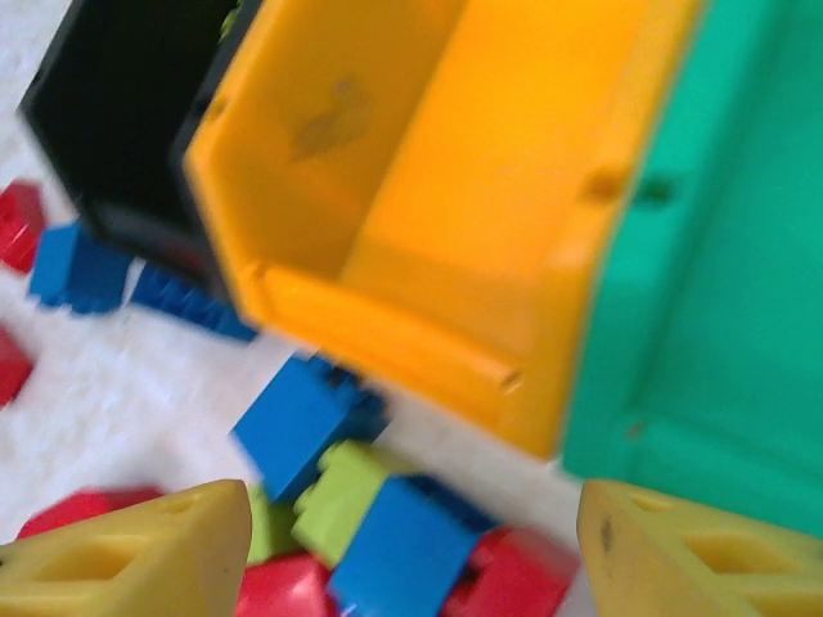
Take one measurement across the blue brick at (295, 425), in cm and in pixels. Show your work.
Real size ≈ 4.4 cm
Endpoints: (252, 459), (356, 379)
Size in the image = √((356 − 252)² + (459 − 379)²) = 131 px
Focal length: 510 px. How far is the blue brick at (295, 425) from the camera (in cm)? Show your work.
Depth = focal length × real size ÷ size in the image = 510 × 4.4 ÷ 131 = 17.1 cm
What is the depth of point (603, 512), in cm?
8.2
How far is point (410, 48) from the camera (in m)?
0.199
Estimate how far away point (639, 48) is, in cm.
9.9
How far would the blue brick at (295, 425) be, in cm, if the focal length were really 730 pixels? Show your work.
Depth = focal length × real size ÷ size in the image = 730 × 4.4 ÷ 131 = 24.5 cm
